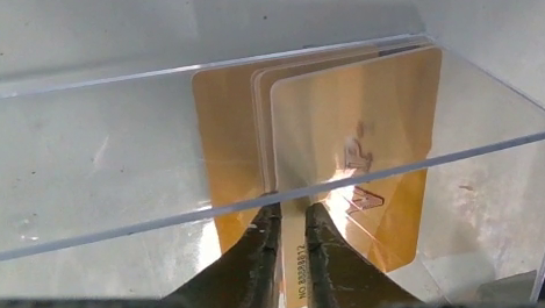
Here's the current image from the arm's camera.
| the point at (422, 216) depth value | 18.7 cm |
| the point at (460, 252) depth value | 20.2 cm |
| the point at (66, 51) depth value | 12.4 cm |
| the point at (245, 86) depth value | 13.8 cm |
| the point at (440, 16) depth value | 14.4 cm |
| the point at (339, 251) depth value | 10.3 cm |
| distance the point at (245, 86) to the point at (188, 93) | 1.6 cm |
